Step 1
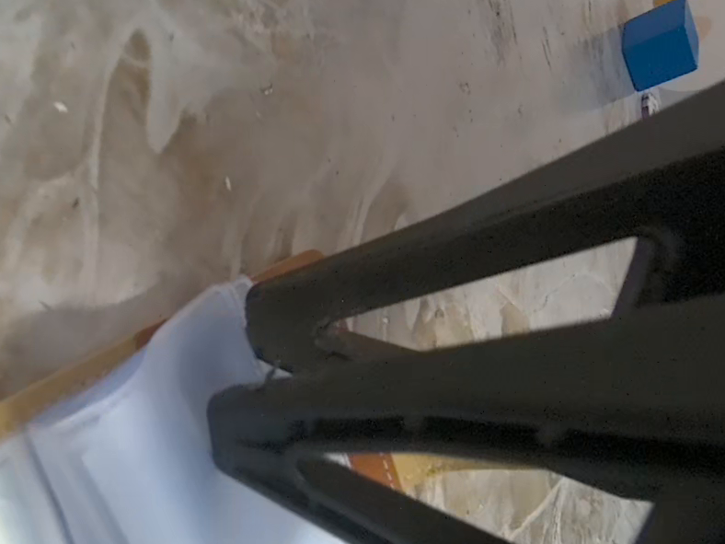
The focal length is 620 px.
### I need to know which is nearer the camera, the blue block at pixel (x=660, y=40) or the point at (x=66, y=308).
The point at (x=66, y=308)

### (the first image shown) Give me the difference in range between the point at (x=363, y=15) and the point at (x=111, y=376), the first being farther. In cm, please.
Approx. 10.3 cm

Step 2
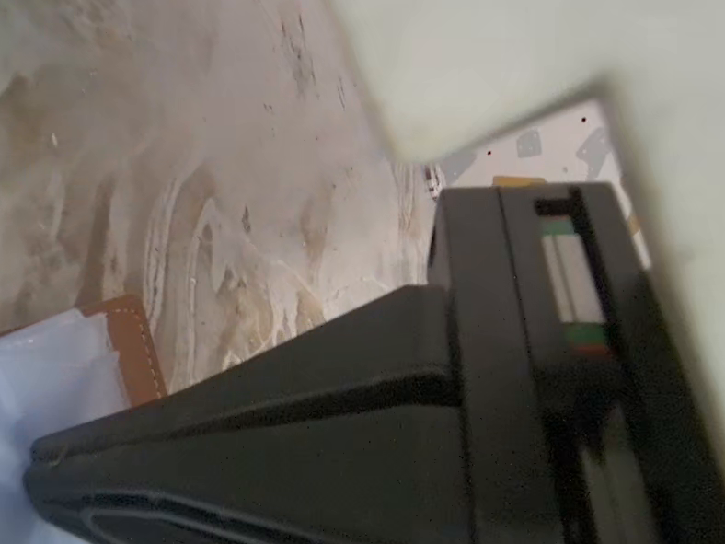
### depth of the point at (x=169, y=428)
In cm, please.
Approx. 9.9 cm

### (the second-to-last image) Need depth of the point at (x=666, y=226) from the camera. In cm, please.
Approx. 10.4 cm

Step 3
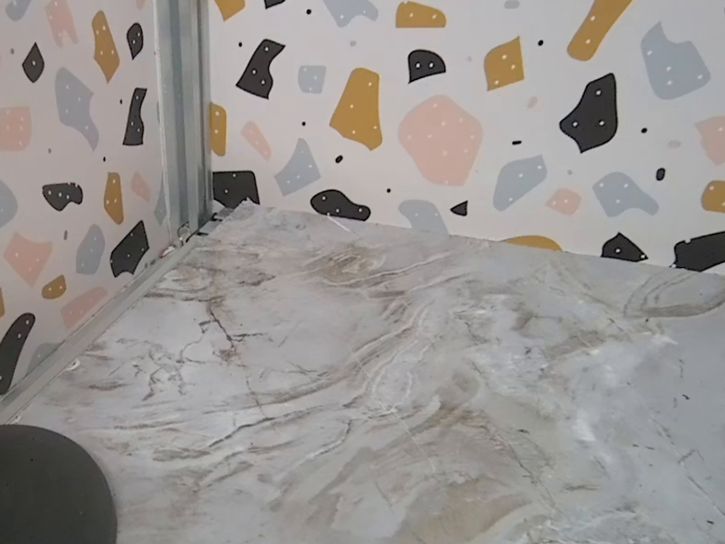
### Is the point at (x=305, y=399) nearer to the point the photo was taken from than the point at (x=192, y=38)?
Yes

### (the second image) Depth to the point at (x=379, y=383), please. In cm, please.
Approx. 9.5 cm

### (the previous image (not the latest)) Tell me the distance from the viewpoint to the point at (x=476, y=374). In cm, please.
Approx. 9.2 cm

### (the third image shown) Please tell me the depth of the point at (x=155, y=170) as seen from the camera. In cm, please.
Approx. 52.1 cm

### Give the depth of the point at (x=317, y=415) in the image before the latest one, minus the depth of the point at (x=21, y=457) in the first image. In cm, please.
2.3 cm

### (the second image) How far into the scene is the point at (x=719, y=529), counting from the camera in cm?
Approx. 8.1 cm

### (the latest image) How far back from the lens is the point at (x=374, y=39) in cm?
Approx. 49.7 cm

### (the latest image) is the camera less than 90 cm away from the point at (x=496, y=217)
Yes

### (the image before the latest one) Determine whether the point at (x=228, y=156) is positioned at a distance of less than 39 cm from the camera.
Yes

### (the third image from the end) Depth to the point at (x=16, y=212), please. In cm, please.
Approx. 8.7 cm

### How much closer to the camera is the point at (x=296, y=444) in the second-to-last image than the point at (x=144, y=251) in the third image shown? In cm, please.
43.2 cm

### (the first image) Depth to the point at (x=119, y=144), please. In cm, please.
Approx. 10.8 cm

